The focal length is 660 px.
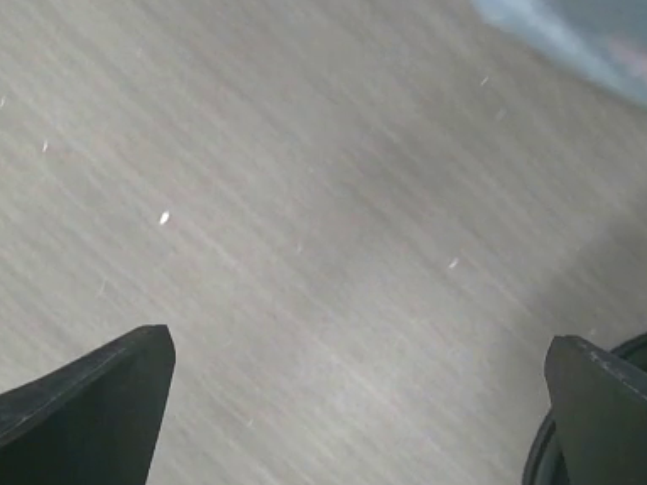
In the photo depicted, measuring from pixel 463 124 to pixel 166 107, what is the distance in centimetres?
17.3

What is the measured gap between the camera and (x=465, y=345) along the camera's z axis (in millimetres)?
394

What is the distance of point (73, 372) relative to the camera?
117 millimetres

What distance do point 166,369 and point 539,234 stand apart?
285mm

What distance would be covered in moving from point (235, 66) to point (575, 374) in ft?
1.007

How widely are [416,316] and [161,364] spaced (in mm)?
263

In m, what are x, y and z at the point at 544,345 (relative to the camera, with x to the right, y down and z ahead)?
(0.134, 0.063, 0.391)

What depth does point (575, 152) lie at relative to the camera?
38.0 cm

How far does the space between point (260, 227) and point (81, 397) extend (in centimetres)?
29.0

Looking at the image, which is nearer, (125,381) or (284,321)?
(125,381)

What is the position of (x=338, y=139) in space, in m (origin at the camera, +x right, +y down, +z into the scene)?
(0.009, -0.060, 0.388)

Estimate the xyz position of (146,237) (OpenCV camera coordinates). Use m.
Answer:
(-0.105, -0.003, 0.400)

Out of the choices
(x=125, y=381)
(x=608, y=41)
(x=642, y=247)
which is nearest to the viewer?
(x=125, y=381)

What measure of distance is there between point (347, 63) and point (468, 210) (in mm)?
110

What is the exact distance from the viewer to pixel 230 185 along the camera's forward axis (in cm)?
39.4

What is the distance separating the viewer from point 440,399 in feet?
1.306

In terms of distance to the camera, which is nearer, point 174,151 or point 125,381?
point 125,381

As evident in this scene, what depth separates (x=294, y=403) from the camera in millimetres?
404

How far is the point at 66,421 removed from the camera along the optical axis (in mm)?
102

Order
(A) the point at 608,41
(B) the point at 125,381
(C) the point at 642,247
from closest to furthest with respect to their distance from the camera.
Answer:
(B) the point at 125,381, (A) the point at 608,41, (C) the point at 642,247

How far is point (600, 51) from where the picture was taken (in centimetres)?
31.9

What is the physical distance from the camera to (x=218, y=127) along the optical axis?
39.2 centimetres
